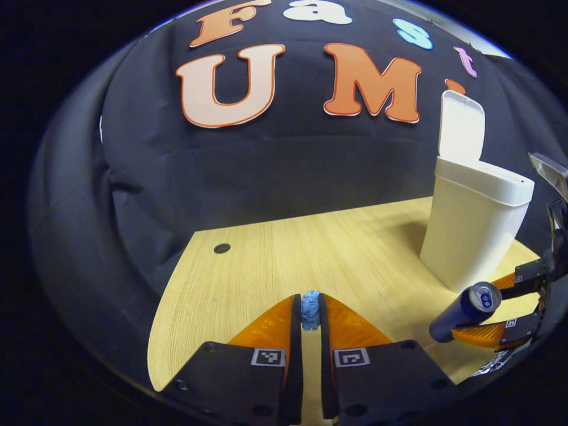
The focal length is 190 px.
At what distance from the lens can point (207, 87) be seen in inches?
14.32

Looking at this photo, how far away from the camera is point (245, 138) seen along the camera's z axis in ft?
1.544

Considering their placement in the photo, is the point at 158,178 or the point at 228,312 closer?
the point at 228,312

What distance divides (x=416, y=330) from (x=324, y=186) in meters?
0.517

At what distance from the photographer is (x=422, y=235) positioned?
1.537 feet

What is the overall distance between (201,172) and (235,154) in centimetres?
11.9

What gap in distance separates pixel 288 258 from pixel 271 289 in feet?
0.394

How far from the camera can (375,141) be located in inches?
20.11

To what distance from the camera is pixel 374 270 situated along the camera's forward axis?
1.300 ft

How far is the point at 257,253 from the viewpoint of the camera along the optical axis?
0.520 metres

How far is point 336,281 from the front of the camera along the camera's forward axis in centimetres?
39.4

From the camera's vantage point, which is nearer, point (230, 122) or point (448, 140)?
point (448, 140)

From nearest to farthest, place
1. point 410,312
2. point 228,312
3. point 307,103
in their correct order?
point 410,312 < point 228,312 < point 307,103

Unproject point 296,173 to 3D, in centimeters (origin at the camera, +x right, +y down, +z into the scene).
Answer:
(3.4, -13.5, 55.0)

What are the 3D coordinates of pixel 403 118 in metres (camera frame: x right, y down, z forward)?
(0.386, -0.369, 0.464)

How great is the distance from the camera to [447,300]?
0.813 feet

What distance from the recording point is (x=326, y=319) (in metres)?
0.095

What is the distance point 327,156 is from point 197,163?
0.379 meters

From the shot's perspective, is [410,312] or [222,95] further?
[222,95]

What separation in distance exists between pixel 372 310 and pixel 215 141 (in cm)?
59.3

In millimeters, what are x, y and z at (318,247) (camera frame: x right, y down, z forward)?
(96, 109, 516)

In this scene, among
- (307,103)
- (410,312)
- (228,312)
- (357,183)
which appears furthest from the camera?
(357,183)

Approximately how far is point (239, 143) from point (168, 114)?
24.3 cm
